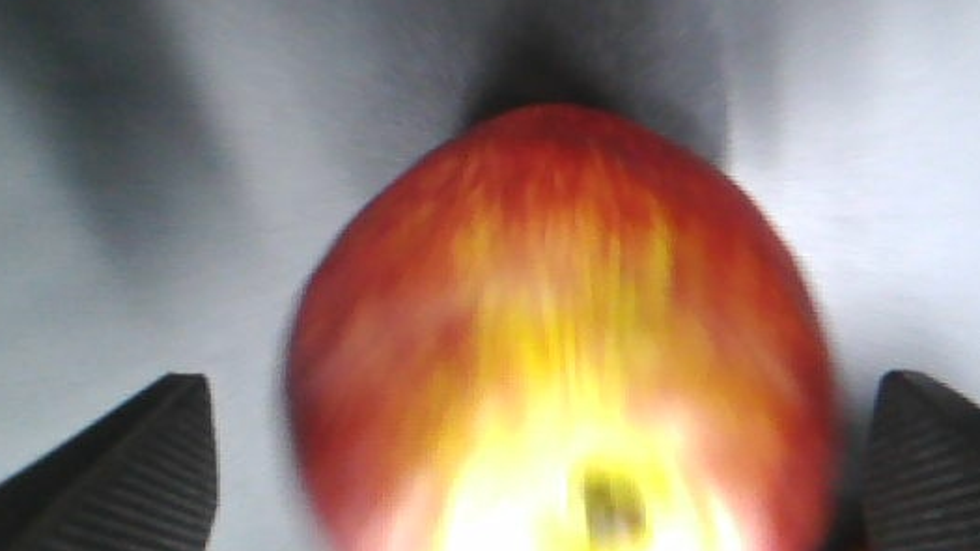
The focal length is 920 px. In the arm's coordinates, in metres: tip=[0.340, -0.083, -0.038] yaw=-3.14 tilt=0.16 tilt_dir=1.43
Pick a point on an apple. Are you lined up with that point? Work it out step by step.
Apple: at (566, 353)
Spot straight below the gripper: (544, 445)
Offset right in the picture: about 0.001 m
Offset up in the picture: about 0.026 m
Picture right, in the arm's axes = (cos(yaw), sin(yaw)) = (cos(-3.14), sin(-3.14)) = (-1.000, -0.002)
Picture up, in the arm's axes = (-sin(yaw), cos(yaw)) = (0.002, -1.000)
Move = offset right * picture right + offset up * picture up = 0.001 * (-1.000, -0.002) + 0.026 * (0.002, -1.000) = (-0.001, -0.026) m
Goal = tip + move = (0.340, -0.083) + (-0.001, -0.026) = (0.339, -0.109) m
Distance to move = sqrt((-0.001)^2 + (-0.026)^2) = 0.026 m
Lined up (within 0.02 m)? 0.026 >= 0.02, so no
